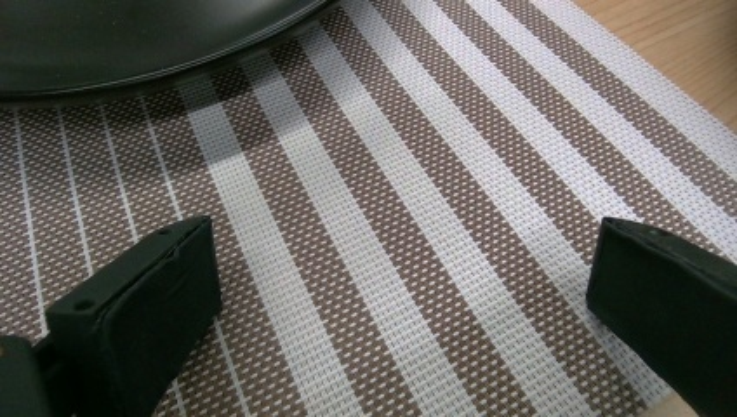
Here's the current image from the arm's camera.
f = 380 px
1. Which lies at the greater depth: the surface at 609,68 or the surface at 675,219?
surface at 609,68
2. Which lies at the greater depth: the surface at 39,66 or the surface at 511,19?
surface at 511,19
3. Which lies at the greater depth: the surface at 445,40 or the surface at 397,374?
surface at 445,40
